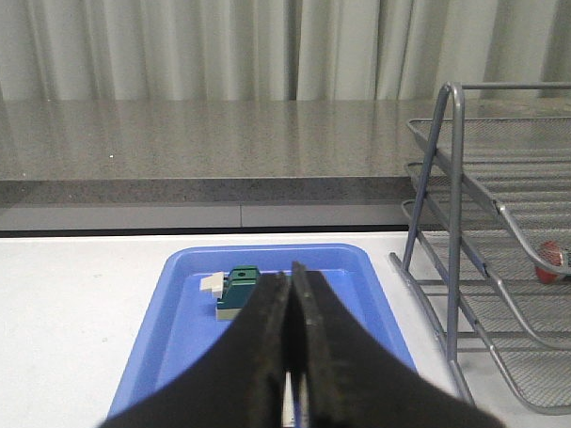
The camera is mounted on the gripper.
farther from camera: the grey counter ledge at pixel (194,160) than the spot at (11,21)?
no
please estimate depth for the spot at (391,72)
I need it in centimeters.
119.0
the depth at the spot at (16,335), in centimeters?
51.8
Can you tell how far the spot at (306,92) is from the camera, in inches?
47.5
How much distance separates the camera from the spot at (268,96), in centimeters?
121.2
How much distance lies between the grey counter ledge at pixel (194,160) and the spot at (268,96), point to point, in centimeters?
50.9
